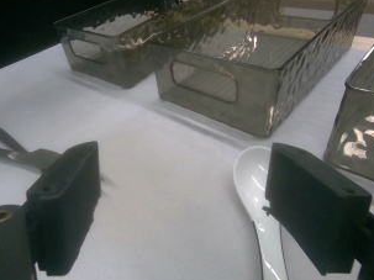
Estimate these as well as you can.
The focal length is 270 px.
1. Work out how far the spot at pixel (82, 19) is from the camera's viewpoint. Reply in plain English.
Approximately 43 cm.
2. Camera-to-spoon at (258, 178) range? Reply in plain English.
About 23 cm.
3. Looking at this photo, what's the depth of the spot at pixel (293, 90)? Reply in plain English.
It's roughly 28 cm from the lens.
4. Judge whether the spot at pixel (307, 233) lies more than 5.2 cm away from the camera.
Yes.
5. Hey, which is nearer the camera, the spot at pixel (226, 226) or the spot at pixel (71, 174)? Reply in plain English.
The closer one is the spot at pixel (71, 174).
